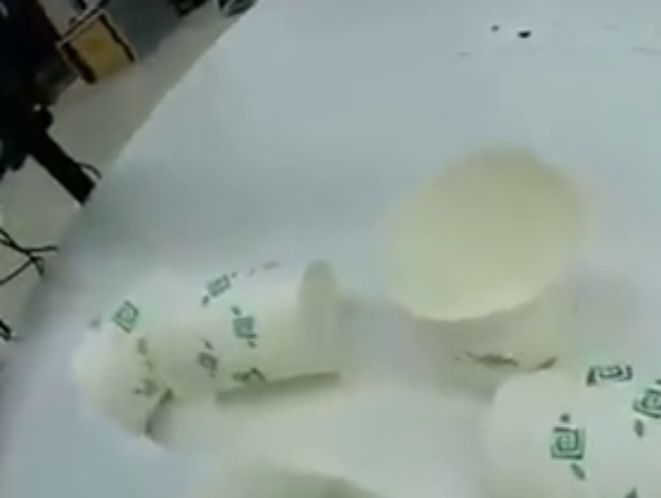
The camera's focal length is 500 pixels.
1. Which lies at a shorter distance from the camera: the fallen cup at x=214, y=337 or the tipped cup at x=617, y=454?
tipped cup
2. For this image, determine the depth of the upright cup at x=489, y=247. Use mm. Roughly is fine. Leave out the unit.
156
3. closest to cam between the spot at pixel x=304, y=155 and the spot at pixel x=586, y=463?
spot at pixel x=586, y=463
4. I'm trying to figure out if the spot at pixel x=209, y=373 or the spot at pixel x=212, y=58 is closer to the camera. Which?
spot at pixel x=209, y=373
5. Am I right that the spot at pixel x=174, y=20 is closer to the camera than the spot at pixel x=548, y=20, or not? Write 1 for yes and 0 for no.
0
6. Does the spot at pixel x=610, y=406 fall at a range of less than 88 mm from the camera? Write 1 for yes and 0 for no.
0
7. How far would I have to move to get from the fallen cup at x=214, y=337 to the tipped cup at x=617, y=454 in a straight line, in mm? Roughly is fine. Leave out the unit.
181
